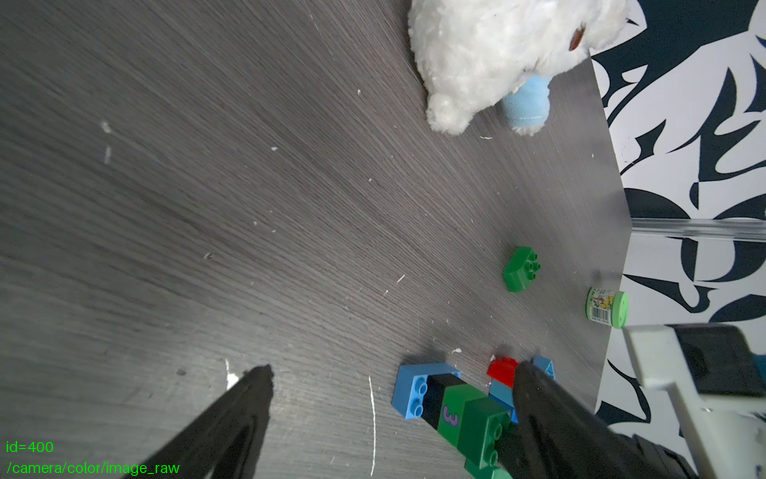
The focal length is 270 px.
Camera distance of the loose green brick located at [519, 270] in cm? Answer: 31.6 cm
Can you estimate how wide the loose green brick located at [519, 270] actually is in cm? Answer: 3.6 cm
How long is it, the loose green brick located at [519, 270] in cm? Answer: 5.6 cm
